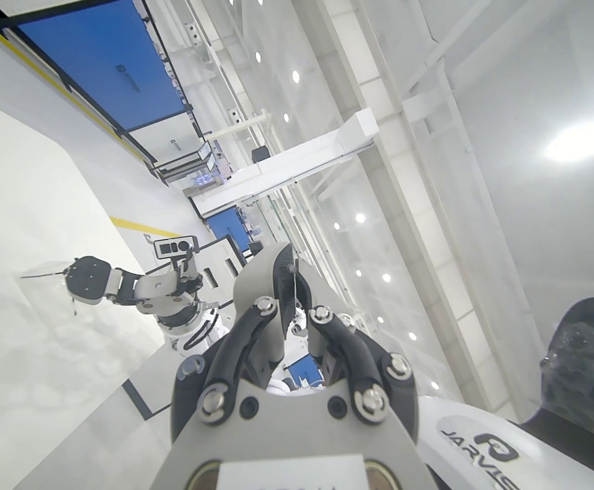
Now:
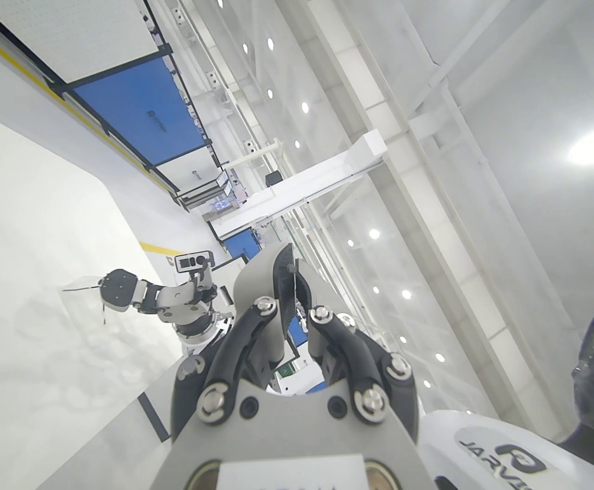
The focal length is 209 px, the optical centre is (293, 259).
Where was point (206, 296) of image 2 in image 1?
[191, 287]
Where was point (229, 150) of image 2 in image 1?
[211, 118]
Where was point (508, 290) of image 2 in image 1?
[480, 276]
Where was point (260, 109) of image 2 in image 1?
[246, 74]
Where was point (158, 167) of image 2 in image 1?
[131, 133]
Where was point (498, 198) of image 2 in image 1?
[481, 188]
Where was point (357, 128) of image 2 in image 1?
[349, 105]
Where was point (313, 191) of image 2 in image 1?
[301, 171]
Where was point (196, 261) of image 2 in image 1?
[179, 247]
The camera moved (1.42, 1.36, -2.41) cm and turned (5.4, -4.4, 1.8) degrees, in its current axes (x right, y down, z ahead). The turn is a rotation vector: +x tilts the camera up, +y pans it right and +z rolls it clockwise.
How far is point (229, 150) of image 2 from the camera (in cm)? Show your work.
Same point in image 1: (211, 118)
Lens distortion: small
Without the rotation = (211, 118) rotated by (-5.4, 4.4, -1.8) degrees = (229, 150)
Shift in x = 229 − 229 = 0 px, too small to triangulate
Depth by eye ≈ 452.6 cm
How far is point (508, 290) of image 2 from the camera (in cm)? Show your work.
Same point in image 1: (480, 276)
Lens distortion: small
Without the rotation = (480, 276) rotated by (-5.4, 4.4, -1.8) degrees = (514, 291)
Shift in x = 514 − 508 = 6 px, too small to triangulate
Depth by eye ≈ 235.8 cm
